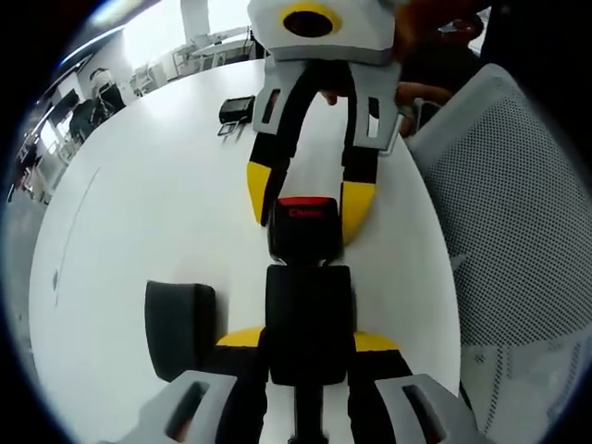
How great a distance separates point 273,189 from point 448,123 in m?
0.22

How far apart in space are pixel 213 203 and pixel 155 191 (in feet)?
0.27

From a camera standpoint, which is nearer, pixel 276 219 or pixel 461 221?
pixel 276 219

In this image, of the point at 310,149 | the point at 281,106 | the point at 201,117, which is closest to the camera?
the point at 281,106

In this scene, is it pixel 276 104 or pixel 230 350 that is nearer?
pixel 230 350

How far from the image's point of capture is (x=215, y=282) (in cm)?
12.9

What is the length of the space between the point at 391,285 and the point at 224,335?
4.94 inches

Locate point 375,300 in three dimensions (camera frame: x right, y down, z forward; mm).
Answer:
(50, 45, 129)

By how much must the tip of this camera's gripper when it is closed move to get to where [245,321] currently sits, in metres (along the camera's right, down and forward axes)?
(-0.044, -0.002, 0.005)

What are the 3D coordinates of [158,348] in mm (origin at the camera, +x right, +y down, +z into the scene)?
(-95, 72, 86)

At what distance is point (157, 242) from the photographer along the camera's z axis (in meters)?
0.14

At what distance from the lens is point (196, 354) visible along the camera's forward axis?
0.294 ft

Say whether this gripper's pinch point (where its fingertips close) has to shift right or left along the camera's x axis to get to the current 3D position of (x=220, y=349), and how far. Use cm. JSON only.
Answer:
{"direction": "left", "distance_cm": 4.3}

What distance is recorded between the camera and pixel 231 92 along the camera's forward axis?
9.32 inches

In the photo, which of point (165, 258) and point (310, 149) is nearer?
point (165, 258)

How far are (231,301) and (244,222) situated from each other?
0.199 ft

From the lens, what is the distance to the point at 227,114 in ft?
0.61

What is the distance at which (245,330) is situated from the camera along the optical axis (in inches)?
3.74

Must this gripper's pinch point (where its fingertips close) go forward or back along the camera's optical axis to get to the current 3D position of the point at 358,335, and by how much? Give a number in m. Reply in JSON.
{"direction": "back", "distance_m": 0.019}

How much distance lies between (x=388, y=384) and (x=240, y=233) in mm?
134

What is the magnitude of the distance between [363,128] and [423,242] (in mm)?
106

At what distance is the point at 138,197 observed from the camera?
0.512ft

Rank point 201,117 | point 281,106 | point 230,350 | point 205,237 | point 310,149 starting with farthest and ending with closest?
1. point 201,117
2. point 310,149
3. point 205,237
4. point 281,106
5. point 230,350

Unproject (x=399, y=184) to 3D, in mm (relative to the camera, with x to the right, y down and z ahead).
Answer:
(90, -51, 170)

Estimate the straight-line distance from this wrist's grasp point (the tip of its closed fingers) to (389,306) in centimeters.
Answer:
6.0

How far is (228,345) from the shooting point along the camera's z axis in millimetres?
78

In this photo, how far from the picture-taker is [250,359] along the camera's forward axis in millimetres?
70
